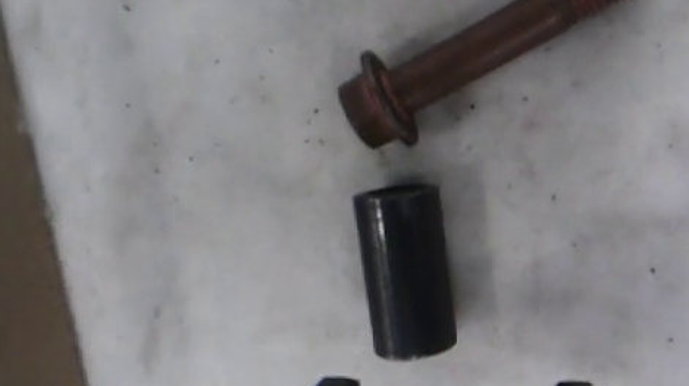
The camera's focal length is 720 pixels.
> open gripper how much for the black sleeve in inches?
0.7
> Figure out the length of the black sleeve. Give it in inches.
1.4
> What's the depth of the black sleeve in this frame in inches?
5.6
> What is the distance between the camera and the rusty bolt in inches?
5.3
